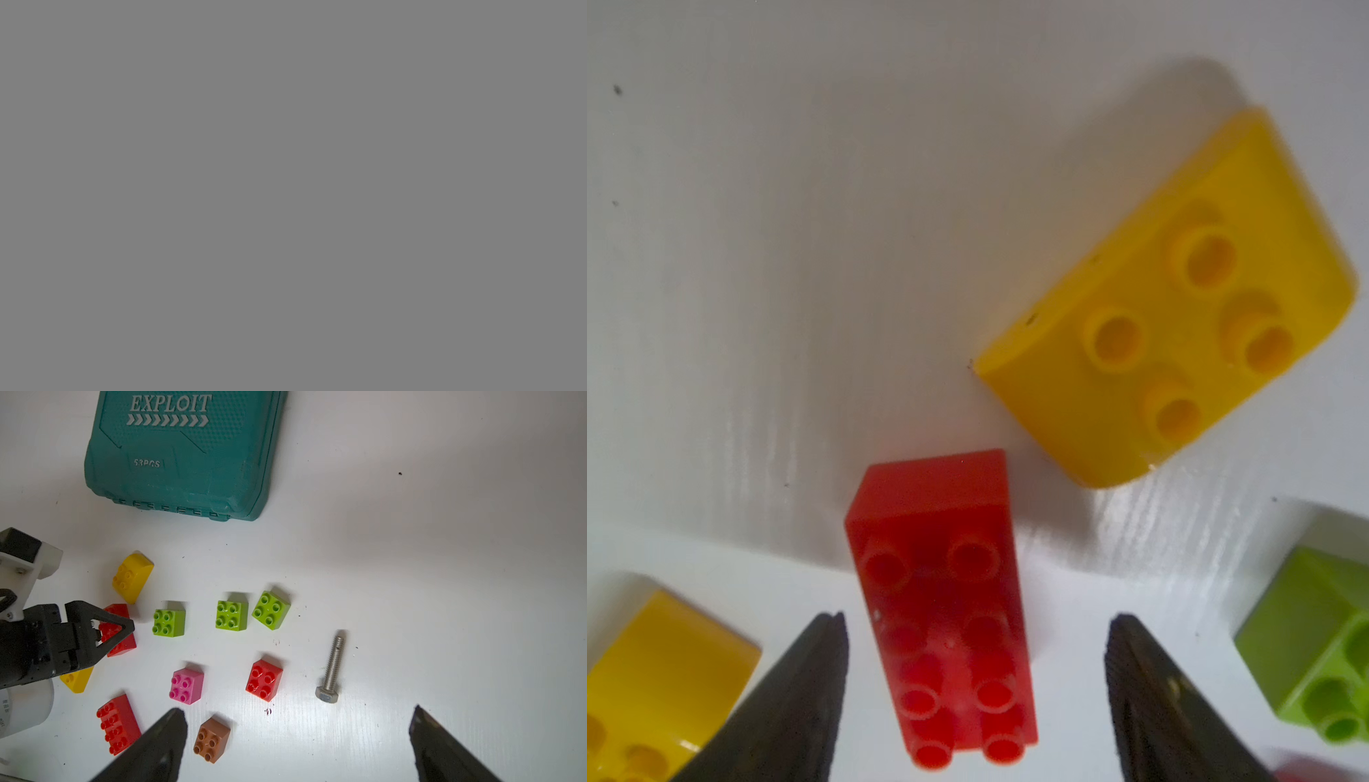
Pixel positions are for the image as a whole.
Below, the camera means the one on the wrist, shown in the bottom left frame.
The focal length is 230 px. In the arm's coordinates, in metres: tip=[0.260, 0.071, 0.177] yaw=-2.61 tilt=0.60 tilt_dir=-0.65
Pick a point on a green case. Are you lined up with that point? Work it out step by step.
Green case: pixel (183, 481)
Going straight down, the gripper lands at: (334, 657)
Gap right in the image ~ -0.164 m
Gap up in the image ~ 0.181 m
Image right, in the arm's axes = (cos(yaw), sin(yaw)) = (cos(-2.61), sin(-2.61)) = (-0.862, -0.507)
Image up, in the arm's axes = (-sin(yaw), cos(yaw)) = (0.507, -0.862)
Move = gap right * image right + gap up * image up = -0.164 * (-0.862, -0.507) + 0.181 * (0.507, -0.862) = (0.233, -0.073) m
New position = tip + move = (0.260, 0.071) + (0.233, -0.073) = (0.493, -0.002) m
Length of the move = sqrt(0.233**2 + (-0.073)**2) = 0.244 m
Lined up (within 0.02 m)? 0.244 >= 0.02, so no
